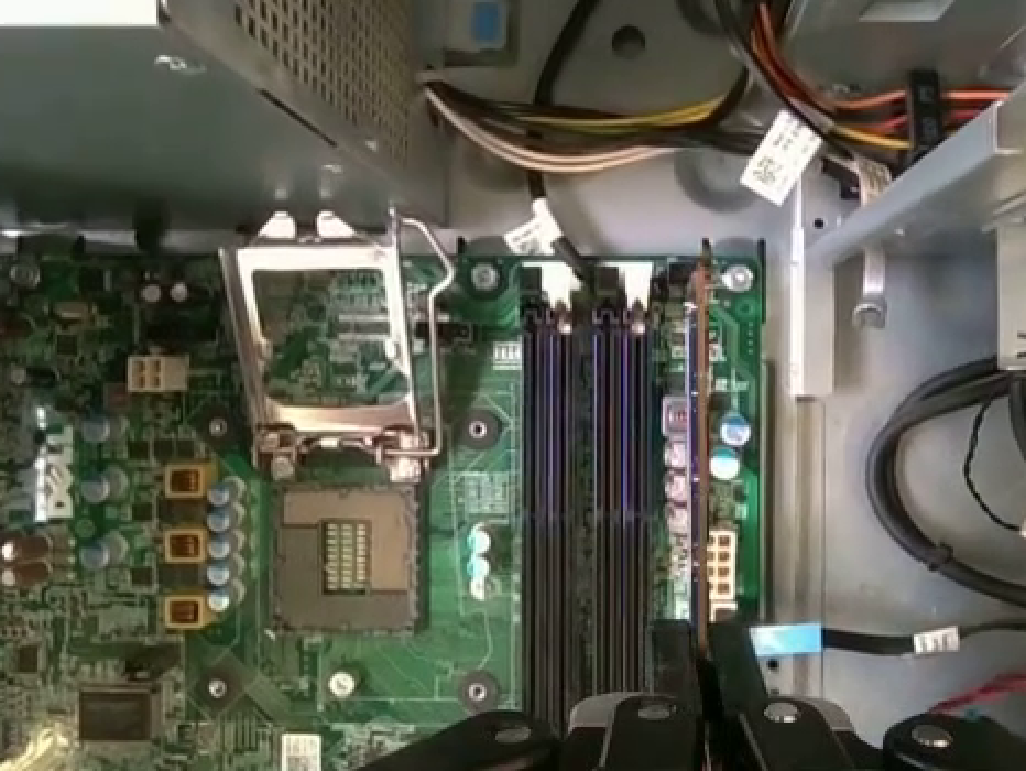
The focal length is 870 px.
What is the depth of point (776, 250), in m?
0.26
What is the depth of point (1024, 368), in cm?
20.3
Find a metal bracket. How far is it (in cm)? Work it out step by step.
Position in the image: (386, 430)
Endpoints: (334, 449), (338, 218)
Size in the image = sqrt((338 - 334)**2 + (449 - 218)**2) = 231 px
Physical size ~ 6.5 cm
Distance = focal length * physical size / size in the image = 870 * 6.5 / 231 = 24.5 cm
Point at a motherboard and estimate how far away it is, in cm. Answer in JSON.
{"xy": [205, 611], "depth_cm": 24.3}
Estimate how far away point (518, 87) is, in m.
0.26
